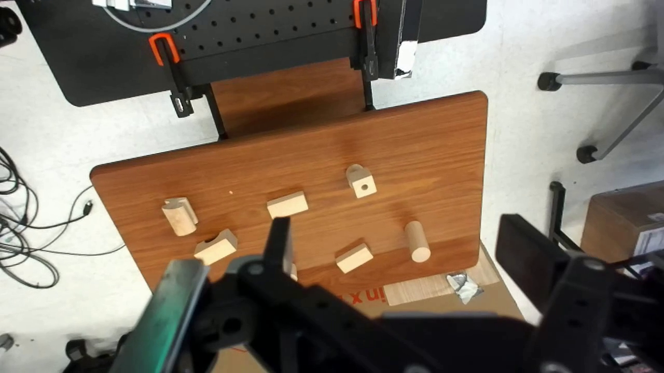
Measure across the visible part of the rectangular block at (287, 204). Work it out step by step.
True span ≈ 6.2 cm
Opposite edges: (269, 211), (305, 199)
Span in pixels = √((305 - 269)² + (211 - 199)²) = 38 px
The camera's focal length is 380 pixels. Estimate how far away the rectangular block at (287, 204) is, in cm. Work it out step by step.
Distance = focal length × true span / span in pixels = 380 × 6.2 / 38 = 62.0 cm
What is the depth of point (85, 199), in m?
1.412
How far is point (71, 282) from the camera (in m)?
1.604
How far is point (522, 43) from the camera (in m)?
1.304
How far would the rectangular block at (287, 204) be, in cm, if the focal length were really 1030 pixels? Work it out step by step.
Distance = focal length × true span / span in pixels = 1030 × 6.2 / 38 = 168.1 cm
